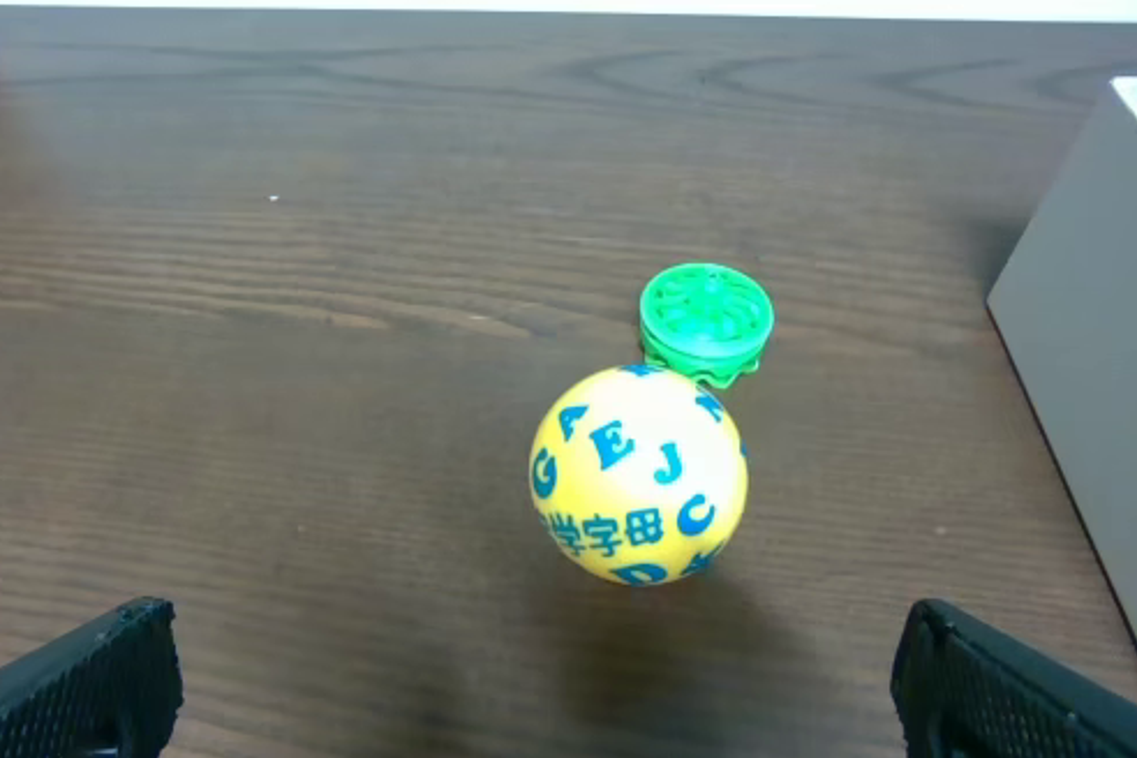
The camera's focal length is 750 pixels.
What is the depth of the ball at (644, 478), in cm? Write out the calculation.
Real size ≈ 6.1 cm
Endpoints: (547, 414), (729, 535)
Size in the image = √((729 - 547)² + (535 - 414)²) = 219 px
Depth = focal length · real size / size in the image = 750 · 6.1 / 219 = 20.9 cm
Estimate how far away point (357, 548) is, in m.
0.252
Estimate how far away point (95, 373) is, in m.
0.310
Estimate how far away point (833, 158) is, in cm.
40.9
